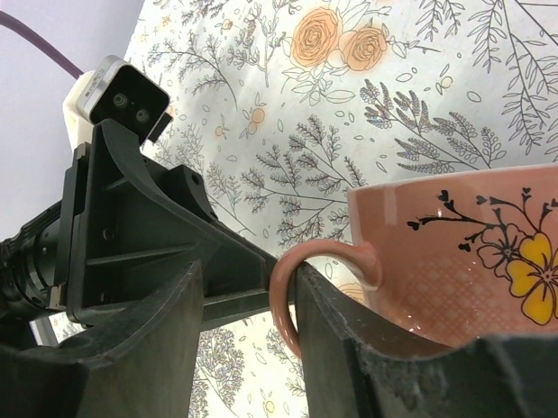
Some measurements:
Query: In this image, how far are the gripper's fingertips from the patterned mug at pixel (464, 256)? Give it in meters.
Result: 0.07
